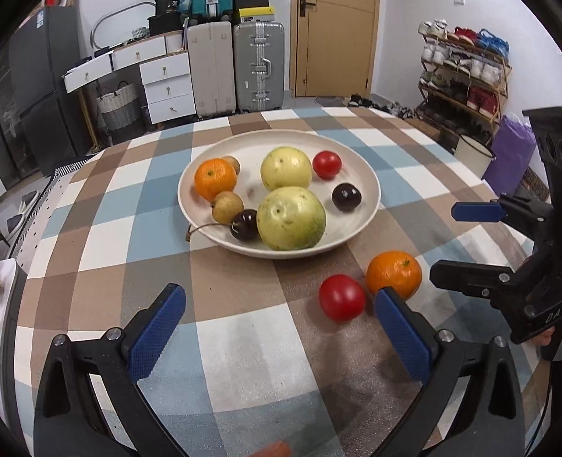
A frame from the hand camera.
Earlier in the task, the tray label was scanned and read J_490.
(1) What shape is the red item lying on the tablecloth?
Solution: It is round, like a small ball.
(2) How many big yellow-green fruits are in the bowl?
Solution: Two of them.
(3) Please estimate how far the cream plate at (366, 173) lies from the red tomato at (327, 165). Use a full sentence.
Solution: From the cream plate at (366, 173) to the red tomato at (327, 165) it is 5.0 centimetres.
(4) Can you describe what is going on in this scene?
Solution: A table with a checked cloth holds a pale bowl of assorted fruit, with a red item and an orange one lying on the cloth beside it. Black gripper parts with blue pads reach in from the edges of the view. Behind the table are suitcases, white drawers, a wooden door and a rack full of shoes.
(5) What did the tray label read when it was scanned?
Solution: The tray label read J_490.
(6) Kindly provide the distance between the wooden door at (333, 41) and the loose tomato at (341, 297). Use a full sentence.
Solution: The distance separating the wooden door at (333, 41) and the loose tomato at (341, 297) is roughly 290.3 centimetres.
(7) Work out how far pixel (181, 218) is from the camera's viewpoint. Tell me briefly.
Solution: The range from the camera to pixel (181, 218) is 23.7 centimetres.
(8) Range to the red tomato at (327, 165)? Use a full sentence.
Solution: Along the camera's viewing axis, the red tomato at (327, 165) is 26.4 centimetres out.
